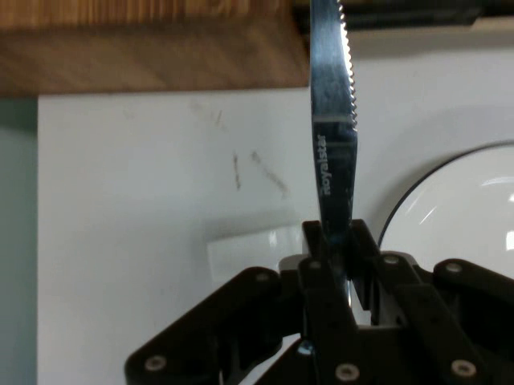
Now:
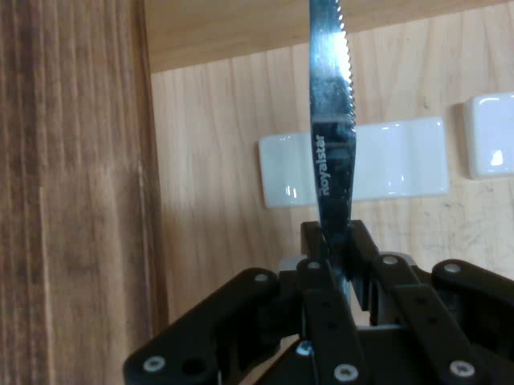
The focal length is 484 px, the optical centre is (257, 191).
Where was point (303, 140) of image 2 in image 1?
out of view
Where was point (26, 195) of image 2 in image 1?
out of view
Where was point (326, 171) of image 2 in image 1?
moved
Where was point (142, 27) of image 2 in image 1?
out of view
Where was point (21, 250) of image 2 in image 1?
out of view
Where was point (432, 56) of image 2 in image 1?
out of view
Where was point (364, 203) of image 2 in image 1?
out of view
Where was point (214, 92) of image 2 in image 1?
out of view
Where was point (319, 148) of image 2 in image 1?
moved
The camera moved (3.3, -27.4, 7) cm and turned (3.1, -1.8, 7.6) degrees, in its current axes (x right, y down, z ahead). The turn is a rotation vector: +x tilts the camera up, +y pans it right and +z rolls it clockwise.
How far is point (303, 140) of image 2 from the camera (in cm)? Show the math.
Match in image 1: out of view, so can't triangulate
Estimated depth ≈ 28.0 cm
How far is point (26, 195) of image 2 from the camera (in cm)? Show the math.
Match in image 1: out of view, so can't triangulate
Estimated depth ≈ 21.9 cm
